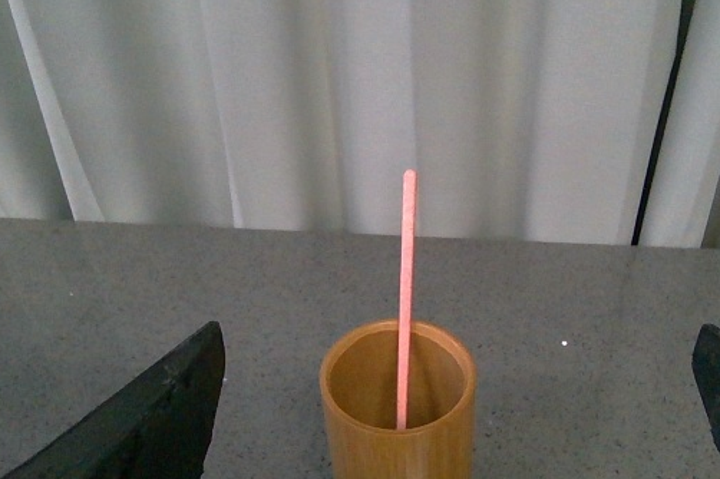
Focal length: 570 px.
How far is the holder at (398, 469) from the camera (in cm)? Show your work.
Real size ≈ 7.3 cm
Opposite edges: (327, 433), (472, 433)
Size in the image = 472 − 327 = 145 px
Distance = focal length × real size / size in the image = 570 × 7.3 / 145 = 28.7 cm
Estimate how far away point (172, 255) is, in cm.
63.0
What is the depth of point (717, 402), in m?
0.09
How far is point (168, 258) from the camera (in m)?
0.62
